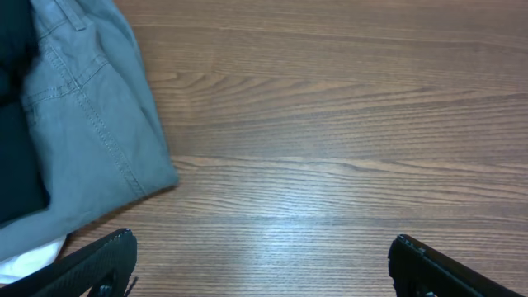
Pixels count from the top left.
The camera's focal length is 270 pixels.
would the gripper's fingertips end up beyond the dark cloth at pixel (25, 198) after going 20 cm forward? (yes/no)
Yes.
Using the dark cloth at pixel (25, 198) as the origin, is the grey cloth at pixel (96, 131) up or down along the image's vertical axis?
Up.
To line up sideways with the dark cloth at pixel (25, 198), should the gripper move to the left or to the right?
Left.
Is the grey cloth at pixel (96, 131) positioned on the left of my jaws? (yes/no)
Yes.
